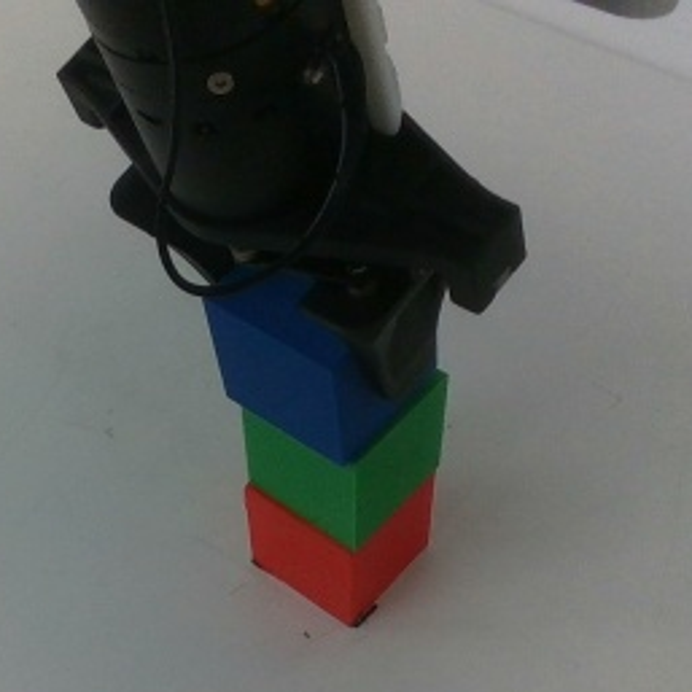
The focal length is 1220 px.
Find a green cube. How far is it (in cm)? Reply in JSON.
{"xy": [343, 496], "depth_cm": 39.8}
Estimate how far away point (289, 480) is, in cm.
41.8
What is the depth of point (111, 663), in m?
0.47
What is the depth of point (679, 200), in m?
0.59
